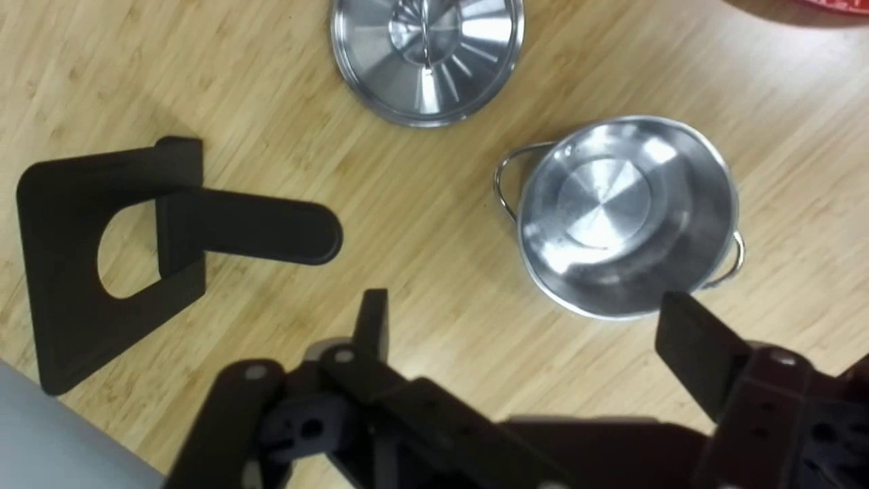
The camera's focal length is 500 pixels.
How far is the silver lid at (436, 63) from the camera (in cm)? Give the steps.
True span: about 11.4 cm
Edge pixels: (337, 63), (515, 63)
Span in pixels = 515 - 337 = 178 px
Distance from the camera = focal length * true span / span in pixels = 500 * 11.4 / 178 = 32.0 cm
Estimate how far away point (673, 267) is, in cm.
30.3
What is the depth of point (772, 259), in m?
0.33
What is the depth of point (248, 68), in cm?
33.8
